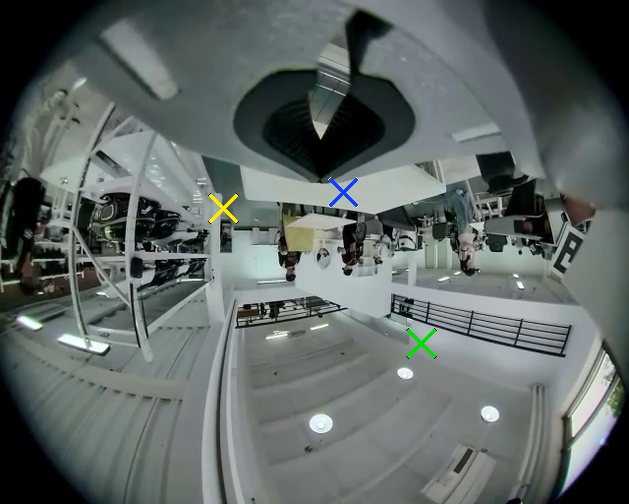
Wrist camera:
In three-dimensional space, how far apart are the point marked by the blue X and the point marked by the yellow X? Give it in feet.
12.9 feet
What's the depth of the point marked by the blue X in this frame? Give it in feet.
1.0 feet
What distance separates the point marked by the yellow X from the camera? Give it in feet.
10.7 feet
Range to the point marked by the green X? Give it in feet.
13.7 feet
